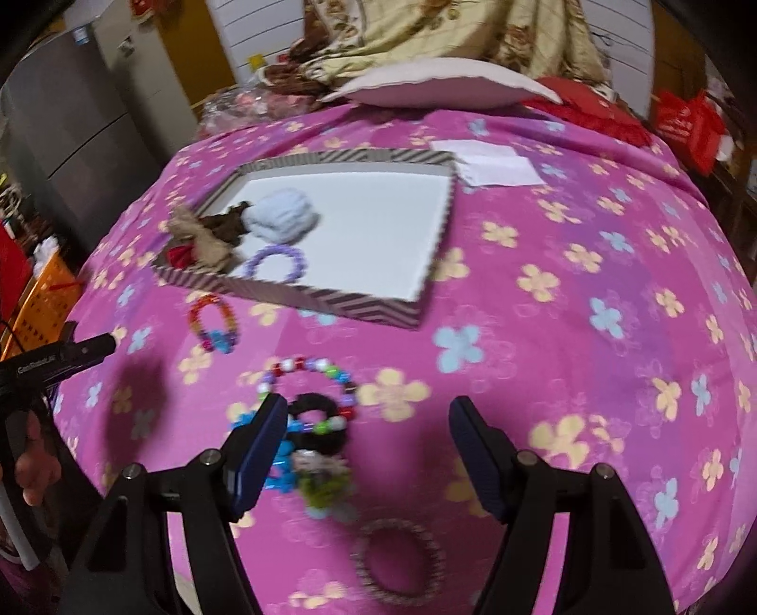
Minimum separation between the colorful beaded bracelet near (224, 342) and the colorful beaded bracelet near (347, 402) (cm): 4.8
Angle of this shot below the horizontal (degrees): 54
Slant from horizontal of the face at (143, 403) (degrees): 0
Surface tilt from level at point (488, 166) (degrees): 11
